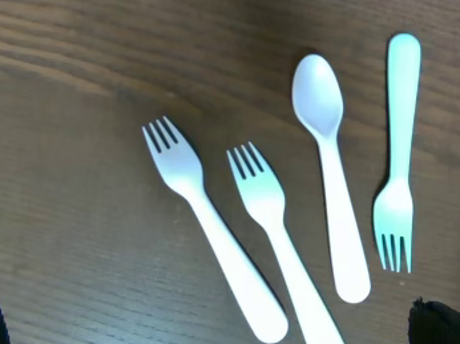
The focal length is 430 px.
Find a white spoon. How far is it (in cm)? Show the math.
Position in the image: (333, 172)
Endpoints: (307, 56), (363, 300)
Apparent span = sqrt((363 - 307)**2 + (300 - 56)**2) = 250 px
Real span ~ 16.2 cm
Distance = focal length * real span / apparent span = 430 * 16.2 / 250 = 27.9 cm
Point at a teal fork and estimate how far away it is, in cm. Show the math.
Position in the image: (396, 144)
Endpoints: (390, 270), (401, 33)
Apparent span = sqrt((401 - 390)**2 + (270 - 33)**2) = 237 px
Real span ~ 16.1 cm
Distance = focal length * real span / apparent span = 430 * 16.1 / 237 = 29.2 cm
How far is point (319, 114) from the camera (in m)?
0.290
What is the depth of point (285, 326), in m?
0.269
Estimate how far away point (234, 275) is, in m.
0.273
